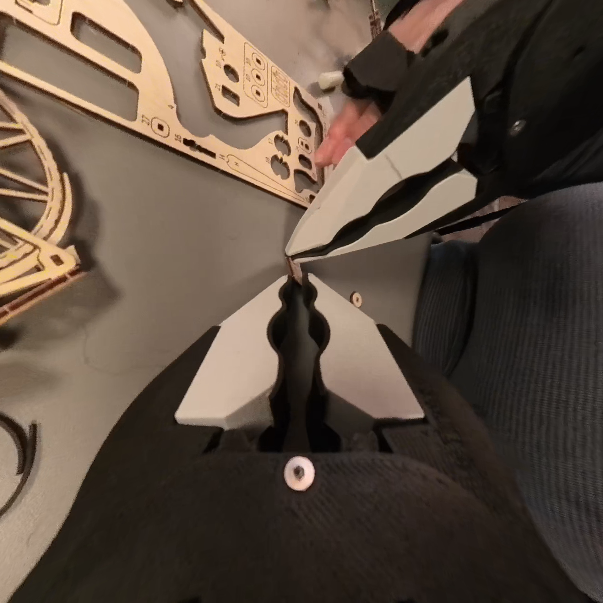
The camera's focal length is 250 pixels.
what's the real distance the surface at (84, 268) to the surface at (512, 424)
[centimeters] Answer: 24.9 cm
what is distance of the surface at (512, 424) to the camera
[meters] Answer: 0.167 m
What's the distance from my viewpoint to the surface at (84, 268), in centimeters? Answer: 9.2 cm
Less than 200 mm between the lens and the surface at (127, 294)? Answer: Yes
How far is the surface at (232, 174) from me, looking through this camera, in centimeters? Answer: 13.8 cm
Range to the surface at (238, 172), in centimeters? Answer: 13.7 cm
